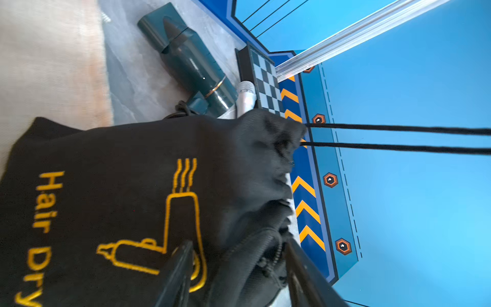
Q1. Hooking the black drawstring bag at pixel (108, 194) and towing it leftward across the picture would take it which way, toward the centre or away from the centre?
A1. away from the centre

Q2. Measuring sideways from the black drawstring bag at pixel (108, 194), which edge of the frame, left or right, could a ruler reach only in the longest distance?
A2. right

